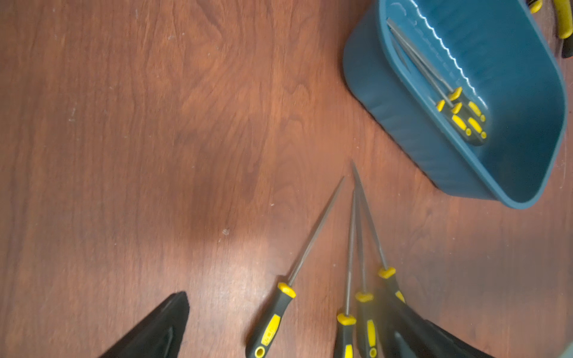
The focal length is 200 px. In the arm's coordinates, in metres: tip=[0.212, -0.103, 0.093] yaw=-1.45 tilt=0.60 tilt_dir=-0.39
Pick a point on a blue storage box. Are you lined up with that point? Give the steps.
Blue storage box: pixel (480, 40)
Going straight down, the gripper lands at: (252, 248)
Error right in the picture ≈ 0.255 m
Error up in the picture ≈ 0.207 m
Picture right, in the arm's axes = (cos(yaw), sin(yaw)) = (cos(-1.45), sin(-1.45)) = (0.121, -0.993)
Picture up, in the arm's axes = (-sin(yaw), cos(yaw)) = (0.993, 0.121)
Move = error right × picture right + error up × picture up = 0.255 × (0.121, -0.993) + 0.207 × (0.993, 0.121) = (0.236, -0.228) m
Target = tip + move = (0.212, -0.103) + (0.236, -0.228) = (0.448, -0.331) m
Distance to move = √(0.236² + (-0.228)²) = 0.328 m
Lined up (within 0.02 m)? 0.328 ≥ 0.02, so no
